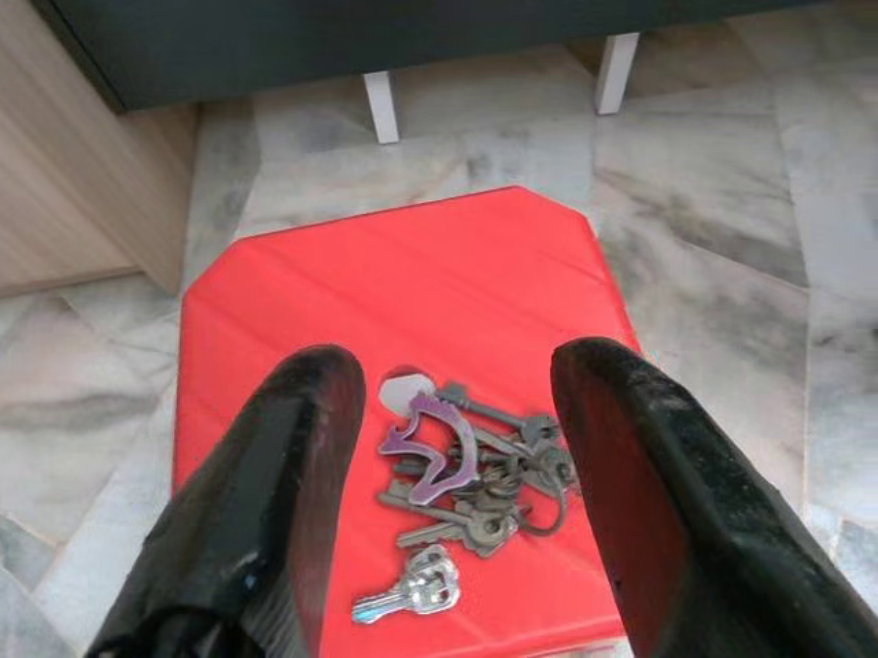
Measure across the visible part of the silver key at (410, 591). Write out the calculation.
Real size ≈ 5.1 cm
Endpoints: (353, 620), (456, 569)
Apparent size = √((456 − 353)² + (620 − 569)²) = 115 px
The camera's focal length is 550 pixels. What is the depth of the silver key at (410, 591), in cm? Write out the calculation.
Distance = focal length × real size / apparent size = 550 × 5.1 / 115 = 24.4 cm
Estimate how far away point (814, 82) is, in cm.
100.6
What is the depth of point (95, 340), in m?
0.873
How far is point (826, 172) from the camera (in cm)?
91.3
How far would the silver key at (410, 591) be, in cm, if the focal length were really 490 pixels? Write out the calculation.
Distance = focal length × real size / apparent size = 490 × 5.1 / 115 = 21.7 cm
